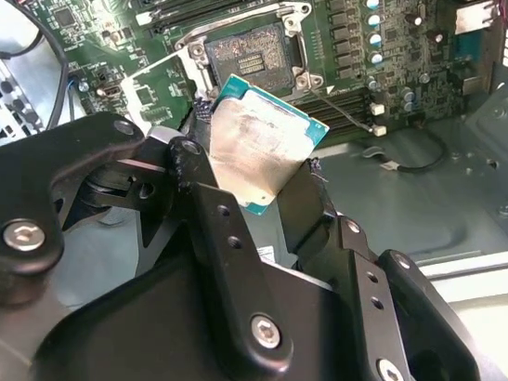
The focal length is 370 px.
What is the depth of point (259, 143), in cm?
14.4
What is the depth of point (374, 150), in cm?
30.4
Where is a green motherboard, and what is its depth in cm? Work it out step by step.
Location: (339, 25)
Opposite edges: (64, 45), (456, 45)
Size in pixels = 456 − 64 = 392 px
Real size ≈ 29.5 cm
Distance from the camera = focal length × real size / size in pixels = 370 × 29.5 / 392 = 27.8 cm
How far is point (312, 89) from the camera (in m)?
0.29
